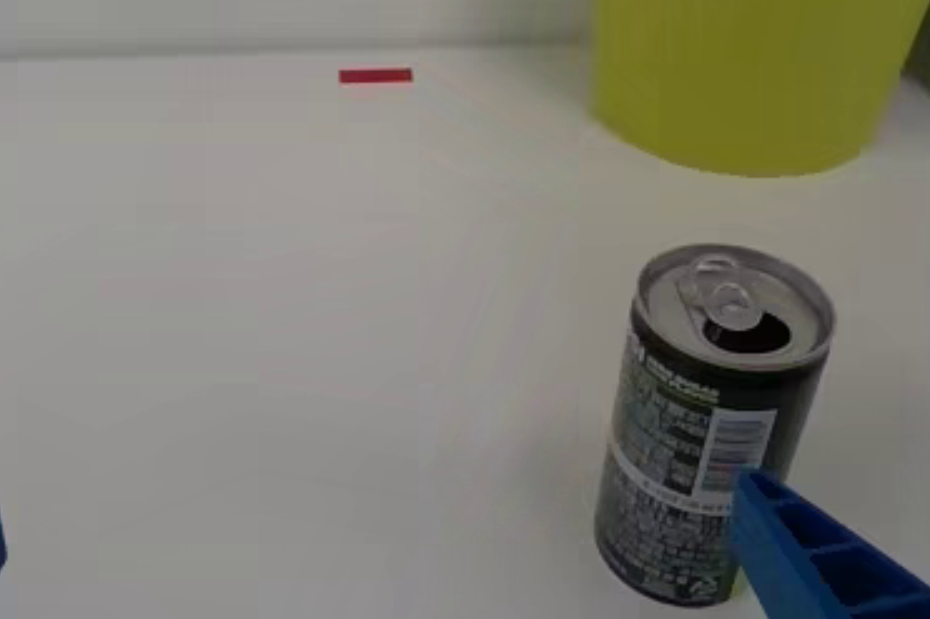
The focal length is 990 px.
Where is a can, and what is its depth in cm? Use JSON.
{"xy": [708, 424], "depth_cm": 25.8}
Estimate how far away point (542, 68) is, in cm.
62.2
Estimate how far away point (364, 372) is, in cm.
39.3
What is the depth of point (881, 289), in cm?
43.1
